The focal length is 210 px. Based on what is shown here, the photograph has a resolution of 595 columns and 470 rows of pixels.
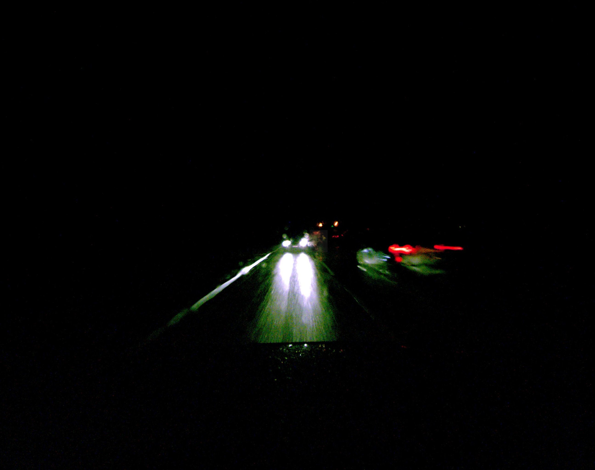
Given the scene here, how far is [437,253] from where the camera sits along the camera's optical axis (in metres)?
4.59

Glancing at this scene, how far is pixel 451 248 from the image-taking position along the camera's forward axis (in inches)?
184

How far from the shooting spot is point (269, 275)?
875 centimetres

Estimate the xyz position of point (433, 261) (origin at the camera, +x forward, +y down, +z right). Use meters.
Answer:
(4.65, 0.54, 3.01)

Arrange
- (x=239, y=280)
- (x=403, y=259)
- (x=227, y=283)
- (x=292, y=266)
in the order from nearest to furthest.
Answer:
(x=403, y=259), (x=227, y=283), (x=239, y=280), (x=292, y=266)

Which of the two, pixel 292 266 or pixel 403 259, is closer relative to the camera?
pixel 403 259

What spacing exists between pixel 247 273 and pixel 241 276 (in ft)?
3.58

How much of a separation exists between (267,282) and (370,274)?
3841mm

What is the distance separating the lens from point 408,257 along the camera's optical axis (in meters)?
5.18

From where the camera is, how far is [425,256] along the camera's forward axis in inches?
186

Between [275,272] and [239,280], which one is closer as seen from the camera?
[239,280]

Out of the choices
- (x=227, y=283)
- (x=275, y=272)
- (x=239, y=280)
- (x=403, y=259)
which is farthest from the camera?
(x=275, y=272)

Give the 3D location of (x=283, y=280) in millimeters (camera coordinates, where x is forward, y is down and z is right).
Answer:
(7853, 1606, -575)

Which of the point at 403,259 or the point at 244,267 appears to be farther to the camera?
the point at 244,267

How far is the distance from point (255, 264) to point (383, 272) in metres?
7.07

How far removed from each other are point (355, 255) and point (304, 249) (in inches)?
263

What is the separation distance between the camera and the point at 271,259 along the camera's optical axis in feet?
47.3

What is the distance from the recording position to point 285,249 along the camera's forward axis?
23.4 metres

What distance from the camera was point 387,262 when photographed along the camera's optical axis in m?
6.27

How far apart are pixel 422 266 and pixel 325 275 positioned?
14.0 ft

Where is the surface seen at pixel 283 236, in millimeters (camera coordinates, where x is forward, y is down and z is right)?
(46897, -88, -3415)

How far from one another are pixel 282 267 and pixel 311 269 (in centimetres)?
178

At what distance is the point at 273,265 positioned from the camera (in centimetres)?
1164
